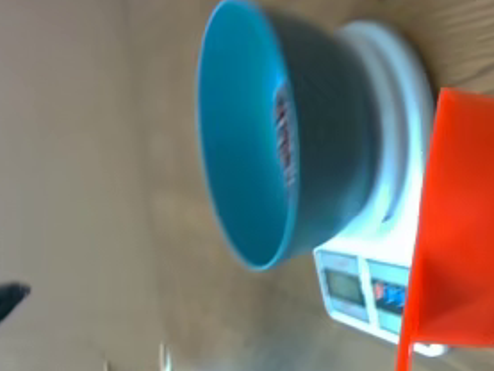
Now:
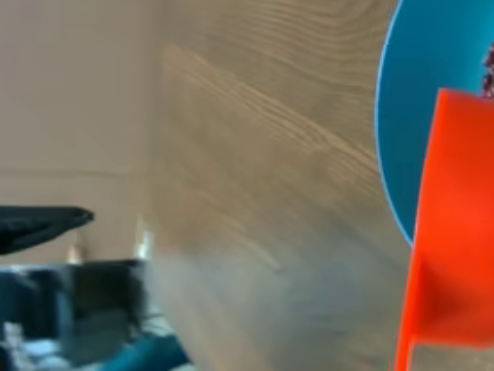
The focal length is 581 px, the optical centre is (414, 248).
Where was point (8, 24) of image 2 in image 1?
[27, 209]
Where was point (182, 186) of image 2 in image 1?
[182, 305]
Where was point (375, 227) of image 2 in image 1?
[288, 277]
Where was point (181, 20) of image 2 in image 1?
[158, 173]
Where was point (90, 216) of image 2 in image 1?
[29, 289]
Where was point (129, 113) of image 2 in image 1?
[135, 258]
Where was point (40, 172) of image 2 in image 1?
[69, 322]
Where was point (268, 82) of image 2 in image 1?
hidden
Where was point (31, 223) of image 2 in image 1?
out of view
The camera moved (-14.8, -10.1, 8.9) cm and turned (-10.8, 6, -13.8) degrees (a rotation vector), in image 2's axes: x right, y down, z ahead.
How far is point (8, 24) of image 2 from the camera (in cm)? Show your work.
Same point in image 1: (27, 209)
Lens distortion: too large to triangulate
Depth ≈ 74.2 cm
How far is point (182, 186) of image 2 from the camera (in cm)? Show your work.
Same point in image 1: (182, 305)
Lens distortion: small
With the camera's turn undone = (182, 305) rotated by (10.8, -6, 13.8) degrees = (112, 128)
Parallax in x = 112 - 182 = -70 px
Pixels from centre = 112 - 414 = -302 px
Depth = (focal length · move right - pixels from centre · move ahead) / parallax = (581 · (-14.8) - (-302) · 8.9) / (-70) = (-8598.8 - (-2687.8)) / (-70) = -5911 / (-70) = 84.4 cm
